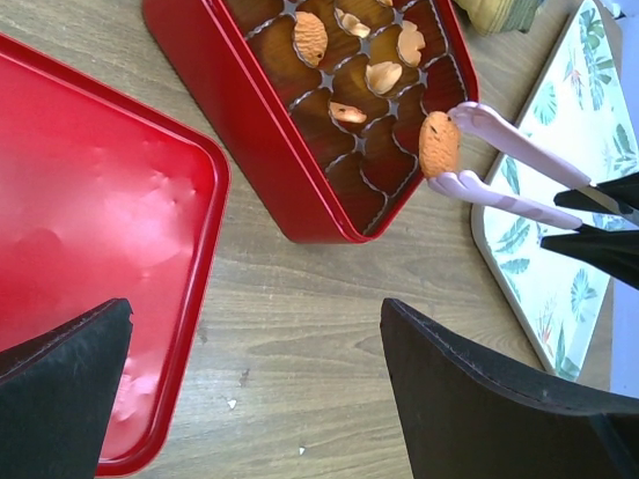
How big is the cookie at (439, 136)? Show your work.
Actual size ≈ 3.3 cm
Edges: (439, 112), (439, 174)
Size in the image = 174 − 112 = 62 px
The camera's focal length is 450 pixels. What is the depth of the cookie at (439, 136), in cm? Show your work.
Distance = focal length × actual size ÷ size in the image = 450 × 3.3 ÷ 62 = 24.0 cm
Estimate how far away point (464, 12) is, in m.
0.441
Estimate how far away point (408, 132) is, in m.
0.319
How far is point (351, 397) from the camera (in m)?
0.340
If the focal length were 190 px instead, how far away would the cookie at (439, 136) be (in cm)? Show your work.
Distance = focal length × actual size ÷ size in the image = 190 × 3.3 ÷ 62 = 10.1 cm
